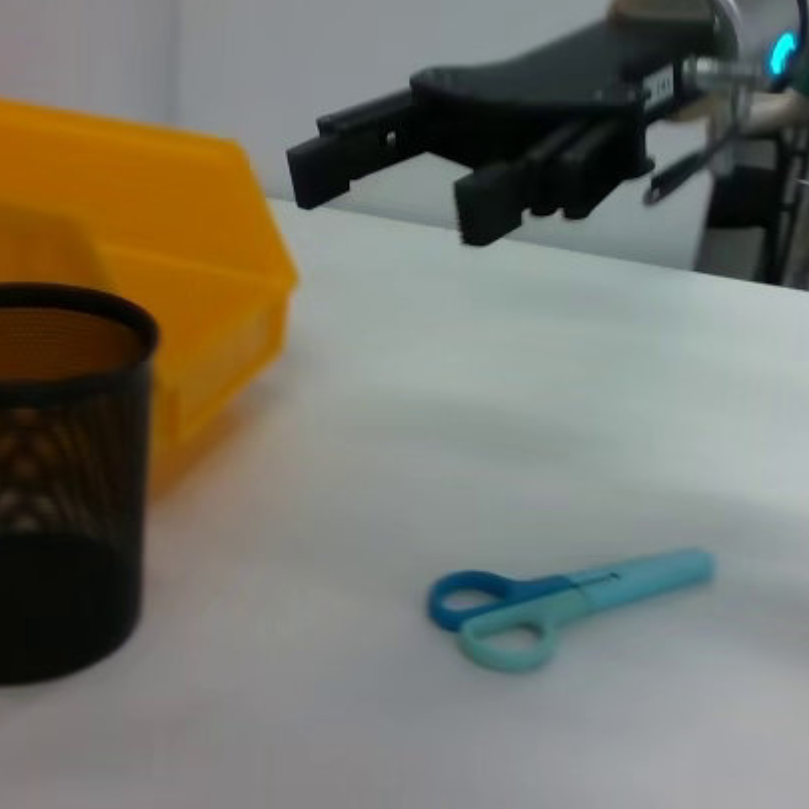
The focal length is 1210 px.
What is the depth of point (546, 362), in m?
0.66
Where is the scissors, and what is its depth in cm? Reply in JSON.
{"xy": [572, 596], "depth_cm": 44.2}
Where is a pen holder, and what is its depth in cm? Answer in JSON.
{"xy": [12, 480], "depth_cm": 36.1}
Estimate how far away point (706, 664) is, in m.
0.43
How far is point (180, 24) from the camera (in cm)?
89.7
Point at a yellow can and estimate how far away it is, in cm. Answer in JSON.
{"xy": [44, 250], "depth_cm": 44.8}
